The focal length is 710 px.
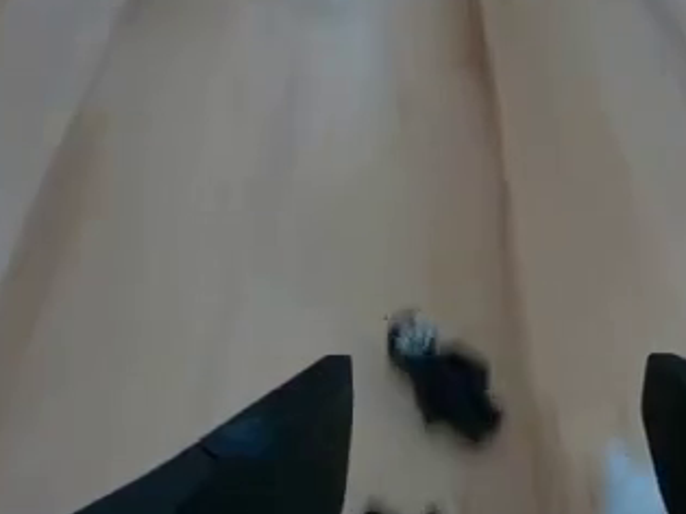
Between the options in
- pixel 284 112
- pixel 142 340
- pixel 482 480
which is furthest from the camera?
pixel 284 112

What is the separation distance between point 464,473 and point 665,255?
0.091m

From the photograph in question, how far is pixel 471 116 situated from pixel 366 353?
0.098 m

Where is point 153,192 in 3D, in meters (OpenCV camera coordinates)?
(-0.058, -0.020, 0.229)

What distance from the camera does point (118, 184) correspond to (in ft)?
0.759

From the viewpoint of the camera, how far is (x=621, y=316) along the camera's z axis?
188 millimetres

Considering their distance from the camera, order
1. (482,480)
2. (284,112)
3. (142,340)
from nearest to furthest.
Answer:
1. (482,480)
2. (142,340)
3. (284,112)

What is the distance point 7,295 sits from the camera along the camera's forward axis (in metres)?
0.206

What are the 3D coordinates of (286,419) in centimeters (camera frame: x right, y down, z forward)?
(-0.6, 1.8, 8.2)

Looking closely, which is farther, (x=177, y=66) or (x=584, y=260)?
(x=177, y=66)

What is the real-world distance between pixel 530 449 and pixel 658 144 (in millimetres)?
120

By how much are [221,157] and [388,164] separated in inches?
2.13

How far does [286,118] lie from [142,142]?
47 mm

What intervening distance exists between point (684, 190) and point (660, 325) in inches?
2.15

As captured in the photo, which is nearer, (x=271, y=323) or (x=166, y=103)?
(x=271, y=323)

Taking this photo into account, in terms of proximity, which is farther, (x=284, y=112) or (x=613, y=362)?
(x=284, y=112)

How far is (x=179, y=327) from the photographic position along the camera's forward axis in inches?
7.75

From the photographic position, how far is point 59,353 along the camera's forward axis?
0.192 metres

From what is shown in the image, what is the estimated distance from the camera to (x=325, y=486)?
89mm

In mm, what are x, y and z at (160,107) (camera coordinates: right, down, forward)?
(-62, -51, 252)

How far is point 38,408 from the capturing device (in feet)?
0.592

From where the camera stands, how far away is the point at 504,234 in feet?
0.688

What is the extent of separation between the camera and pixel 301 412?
0.275 ft
